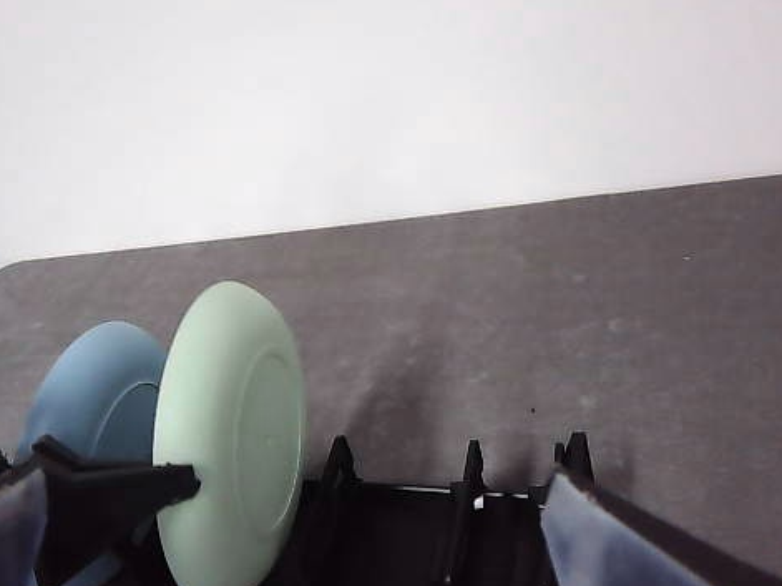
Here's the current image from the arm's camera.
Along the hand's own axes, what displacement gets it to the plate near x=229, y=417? 3.6 cm to the left; 11.7 cm down; 25.4 cm forward.
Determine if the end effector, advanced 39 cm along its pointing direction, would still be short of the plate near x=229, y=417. No.
